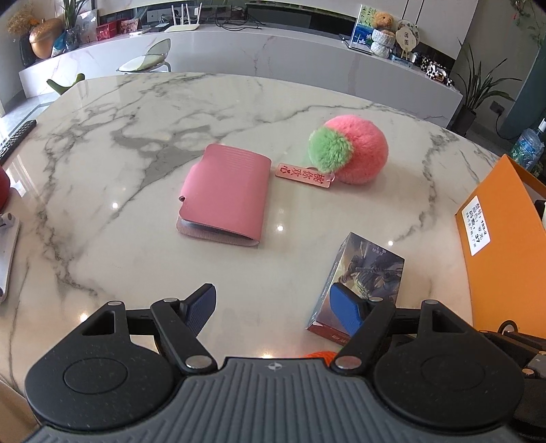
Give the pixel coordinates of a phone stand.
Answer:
(6, 252)

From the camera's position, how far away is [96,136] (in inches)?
11.06

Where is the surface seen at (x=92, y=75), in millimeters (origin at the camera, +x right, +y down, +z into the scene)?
(-1231, -1039, 1159)

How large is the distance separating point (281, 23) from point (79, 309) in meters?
1.69

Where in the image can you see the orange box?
(504, 245)

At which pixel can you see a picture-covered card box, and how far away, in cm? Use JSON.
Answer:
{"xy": [363, 276], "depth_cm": 18.3}

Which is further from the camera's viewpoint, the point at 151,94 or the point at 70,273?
the point at 151,94

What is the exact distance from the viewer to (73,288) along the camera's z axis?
0.16 m

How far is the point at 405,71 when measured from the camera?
3.640ft

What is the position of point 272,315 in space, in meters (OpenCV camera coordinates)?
(-0.002, 0.065, 0.182)

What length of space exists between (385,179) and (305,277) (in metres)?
0.17

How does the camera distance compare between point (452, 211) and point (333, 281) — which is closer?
point (333, 281)

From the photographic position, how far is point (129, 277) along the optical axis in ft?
0.59

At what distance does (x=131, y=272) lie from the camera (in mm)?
184

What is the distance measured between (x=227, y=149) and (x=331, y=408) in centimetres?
24.2

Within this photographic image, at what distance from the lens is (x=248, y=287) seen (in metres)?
0.19

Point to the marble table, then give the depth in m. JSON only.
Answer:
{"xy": [102, 163], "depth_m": 0.251}

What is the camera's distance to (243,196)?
0.22 m

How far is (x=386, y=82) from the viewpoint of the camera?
1.20m

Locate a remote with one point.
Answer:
(17,136)

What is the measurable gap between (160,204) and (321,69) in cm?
134.3

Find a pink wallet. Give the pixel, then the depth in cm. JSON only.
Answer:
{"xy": [224, 198], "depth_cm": 21.2}

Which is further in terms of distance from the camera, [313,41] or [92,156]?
[313,41]
